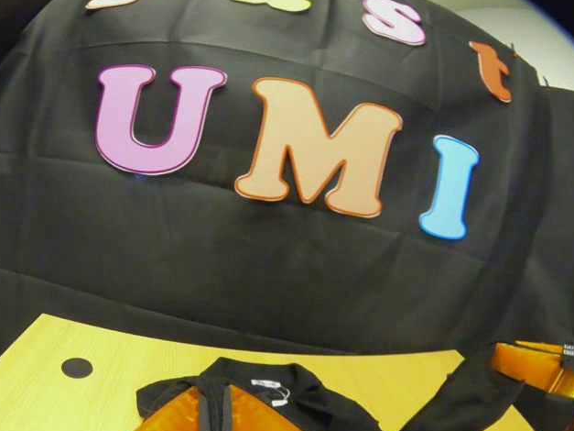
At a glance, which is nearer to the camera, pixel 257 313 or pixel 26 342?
pixel 26 342

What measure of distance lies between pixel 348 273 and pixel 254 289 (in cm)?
21.6

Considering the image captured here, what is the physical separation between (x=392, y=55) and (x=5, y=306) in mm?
1276

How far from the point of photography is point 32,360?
24.6 cm

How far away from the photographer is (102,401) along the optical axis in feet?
0.798

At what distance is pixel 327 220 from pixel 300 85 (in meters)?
0.333

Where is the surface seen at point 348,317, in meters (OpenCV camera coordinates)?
(0.160, 0.273, 0.658)

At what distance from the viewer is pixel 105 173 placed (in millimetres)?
519

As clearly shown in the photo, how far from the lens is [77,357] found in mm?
306

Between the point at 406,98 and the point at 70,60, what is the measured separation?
819mm

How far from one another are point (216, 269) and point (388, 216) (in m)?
0.408

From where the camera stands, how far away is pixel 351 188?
0.615 m

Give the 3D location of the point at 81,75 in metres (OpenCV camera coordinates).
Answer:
(-0.443, -0.402, 0.481)

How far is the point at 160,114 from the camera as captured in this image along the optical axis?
0.536 metres

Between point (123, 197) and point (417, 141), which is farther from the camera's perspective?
point (417, 141)

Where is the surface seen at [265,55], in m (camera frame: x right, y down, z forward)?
(-0.022, -0.408, 0.560)

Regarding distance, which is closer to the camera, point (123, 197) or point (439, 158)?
point (123, 197)

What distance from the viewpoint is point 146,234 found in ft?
1.806

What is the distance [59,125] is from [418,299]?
100.0 cm

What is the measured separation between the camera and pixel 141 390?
11.71 inches

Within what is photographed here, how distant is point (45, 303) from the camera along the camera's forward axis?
499mm
